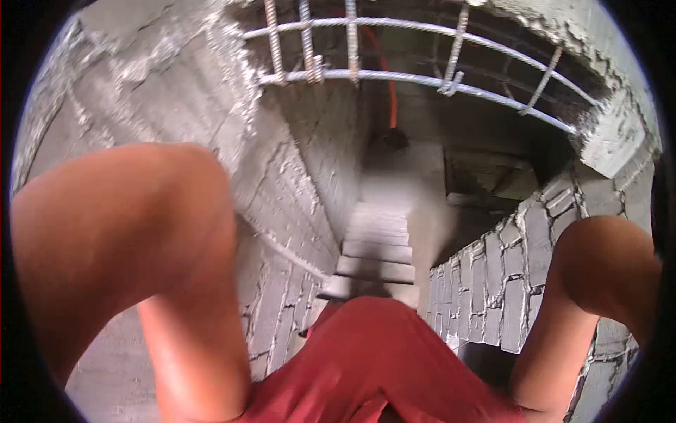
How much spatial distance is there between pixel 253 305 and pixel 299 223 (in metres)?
0.340

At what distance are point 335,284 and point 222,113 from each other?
1.469 meters

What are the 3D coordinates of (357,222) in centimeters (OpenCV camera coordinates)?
(19.9, 16.7, 243.0)

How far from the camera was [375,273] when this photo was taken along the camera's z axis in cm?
170.5

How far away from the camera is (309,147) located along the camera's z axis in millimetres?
911

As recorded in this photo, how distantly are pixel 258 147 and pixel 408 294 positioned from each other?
5.159 ft

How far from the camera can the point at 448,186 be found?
10.674 feet

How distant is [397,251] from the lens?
1933mm

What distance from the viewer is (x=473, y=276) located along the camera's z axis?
131.9 cm

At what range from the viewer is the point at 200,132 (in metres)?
0.253

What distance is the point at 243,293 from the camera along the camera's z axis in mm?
550

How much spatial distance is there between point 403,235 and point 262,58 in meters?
2.168

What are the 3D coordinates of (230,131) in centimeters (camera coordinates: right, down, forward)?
(-18.8, -12.9, 32.0)

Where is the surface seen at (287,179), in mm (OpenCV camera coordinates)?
(-158, -85, 634)

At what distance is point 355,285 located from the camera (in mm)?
1649

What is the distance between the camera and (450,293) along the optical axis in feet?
5.593
